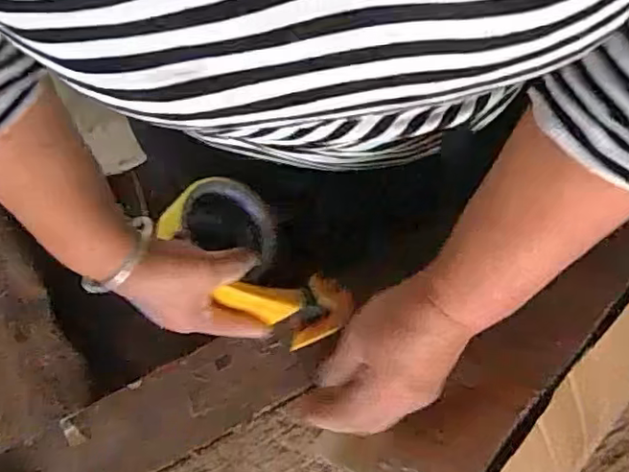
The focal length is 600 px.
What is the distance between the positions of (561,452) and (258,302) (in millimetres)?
310

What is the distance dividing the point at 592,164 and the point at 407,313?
0.13 m

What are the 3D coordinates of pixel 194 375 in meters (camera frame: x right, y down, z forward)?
(-0.117, 0.136, 0.563)

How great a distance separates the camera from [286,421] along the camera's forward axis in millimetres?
548

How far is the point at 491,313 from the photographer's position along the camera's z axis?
35.8 centimetres

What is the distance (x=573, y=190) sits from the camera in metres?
0.33

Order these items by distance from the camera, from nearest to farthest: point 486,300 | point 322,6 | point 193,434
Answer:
point 322,6 < point 486,300 < point 193,434

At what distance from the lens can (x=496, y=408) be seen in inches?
15.21

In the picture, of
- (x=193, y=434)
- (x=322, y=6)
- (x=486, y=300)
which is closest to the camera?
(x=322, y=6)

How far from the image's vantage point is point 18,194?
0.38 metres

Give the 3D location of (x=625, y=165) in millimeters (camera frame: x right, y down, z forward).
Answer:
(146, -32, 298)

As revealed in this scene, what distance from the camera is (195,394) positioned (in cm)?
55.7

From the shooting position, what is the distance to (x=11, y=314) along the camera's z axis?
3.975ft

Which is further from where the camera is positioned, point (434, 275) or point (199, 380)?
point (199, 380)

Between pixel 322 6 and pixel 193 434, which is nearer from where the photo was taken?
pixel 322 6

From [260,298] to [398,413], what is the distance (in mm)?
151

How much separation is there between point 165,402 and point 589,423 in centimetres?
39.5

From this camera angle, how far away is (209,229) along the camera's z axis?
1.755 ft

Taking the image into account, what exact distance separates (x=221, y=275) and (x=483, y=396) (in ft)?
0.67

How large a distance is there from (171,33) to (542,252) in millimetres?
232

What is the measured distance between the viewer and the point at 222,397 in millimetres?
557

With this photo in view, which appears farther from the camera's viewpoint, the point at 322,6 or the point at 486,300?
the point at 486,300

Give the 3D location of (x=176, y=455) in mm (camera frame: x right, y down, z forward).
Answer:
(-129, 205, 535)
